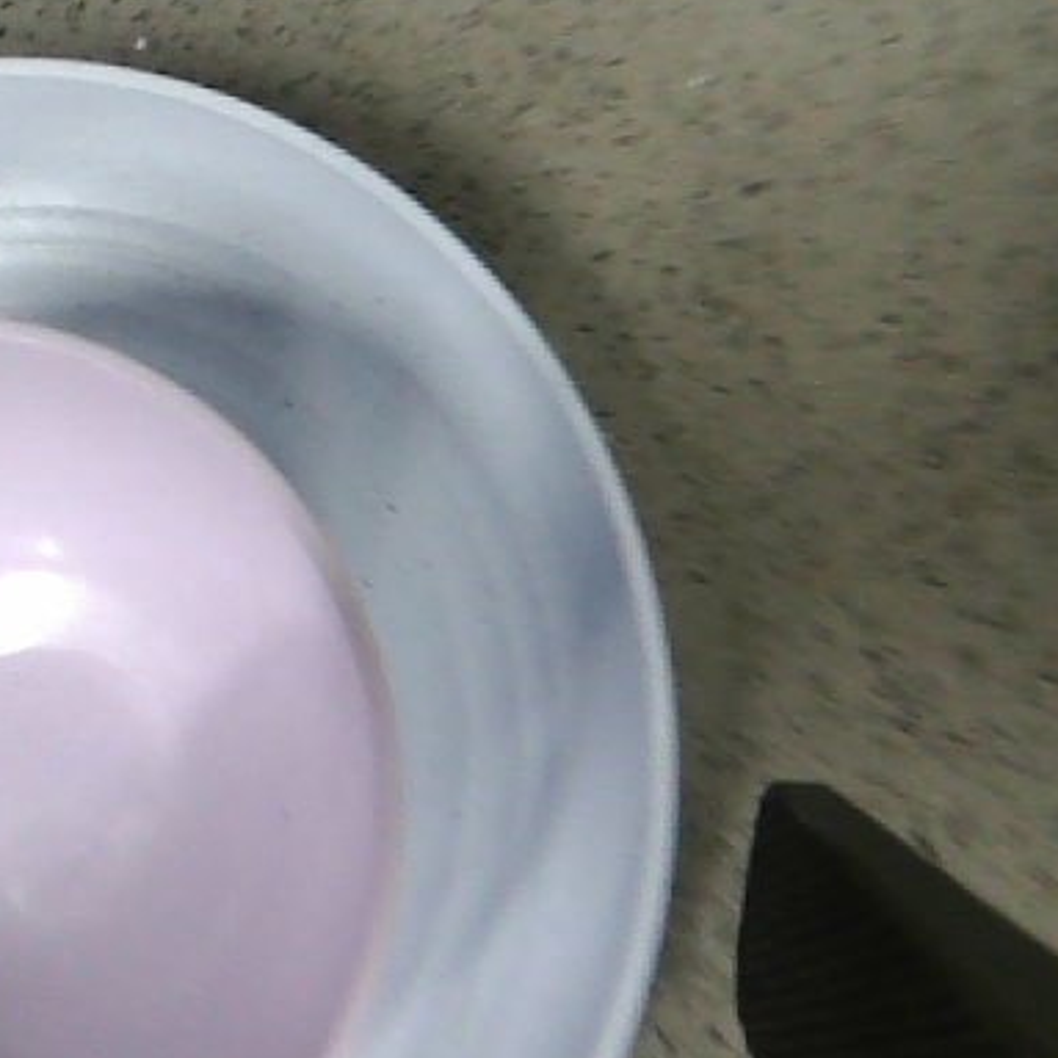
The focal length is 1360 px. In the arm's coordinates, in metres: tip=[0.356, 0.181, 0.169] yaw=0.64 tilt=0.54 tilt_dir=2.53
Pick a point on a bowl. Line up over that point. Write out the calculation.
Bowl: at (42, 747)
Going straight down, the gripper lands at: (470, 814)
Offset right in the picture ≈ -0.068 m
Offset up in the picture ≈ 0.008 m
Picture right, in the arm's axes = (cos(yaw), sin(yaw)) = (cos(0.64), sin(0.64)) = (0.802, 0.597)
Picture up, in the arm's axes = (-sin(yaw), cos(yaw)) = (-0.597, 0.802)
Move = offset right · picture right + offset up · picture up = -0.068 · (0.802, 0.597) + 0.008 · (-0.597, 0.802) = (-0.059, -0.034) m
New position = tip + move = (0.356, 0.181) + (-0.059, -0.034) = (0.297, 0.147) m
Length of the move = √((-0.059)² + (-0.034)²) = 0.068 m
Lined up before moving (within 0.02 m)? 0.068 ≥ 0.02, so no
